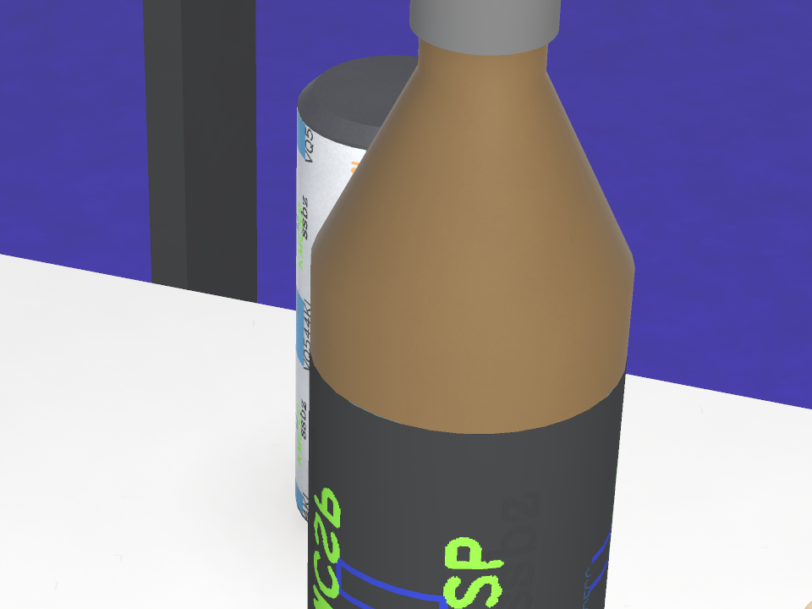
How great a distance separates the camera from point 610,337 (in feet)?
1.549

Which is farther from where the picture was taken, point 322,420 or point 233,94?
point 233,94

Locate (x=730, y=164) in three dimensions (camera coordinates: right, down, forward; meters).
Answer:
(0.369, -0.159, 2.597)

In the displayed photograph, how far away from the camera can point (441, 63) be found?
1.481 feet

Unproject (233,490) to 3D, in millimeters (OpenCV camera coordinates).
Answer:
(-51, 55, 674)

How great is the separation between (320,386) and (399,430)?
25mm

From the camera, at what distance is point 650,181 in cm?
255.6

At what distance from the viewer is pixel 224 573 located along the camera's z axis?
63.9 cm

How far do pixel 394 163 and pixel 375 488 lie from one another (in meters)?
0.070

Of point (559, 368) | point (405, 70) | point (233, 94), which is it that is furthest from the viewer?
point (233, 94)

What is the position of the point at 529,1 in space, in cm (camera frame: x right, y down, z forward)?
(2.4, -5.9, 44.1)

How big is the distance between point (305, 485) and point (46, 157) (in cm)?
196.3

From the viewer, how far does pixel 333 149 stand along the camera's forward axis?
1.923 feet

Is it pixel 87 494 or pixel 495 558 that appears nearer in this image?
pixel 495 558

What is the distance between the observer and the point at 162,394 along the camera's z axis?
2.354 feet

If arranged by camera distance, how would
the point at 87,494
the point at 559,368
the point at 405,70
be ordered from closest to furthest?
the point at 559,368 < the point at 405,70 < the point at 87,494

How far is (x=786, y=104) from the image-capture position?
2.740 m

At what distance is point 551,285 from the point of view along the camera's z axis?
458mm

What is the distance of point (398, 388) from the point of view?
46.5cm

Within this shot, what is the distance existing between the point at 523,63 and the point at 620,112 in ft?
7.463

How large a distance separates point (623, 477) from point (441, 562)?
0.210m

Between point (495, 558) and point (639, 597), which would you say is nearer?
point (495, 558)

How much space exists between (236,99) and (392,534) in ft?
4.404
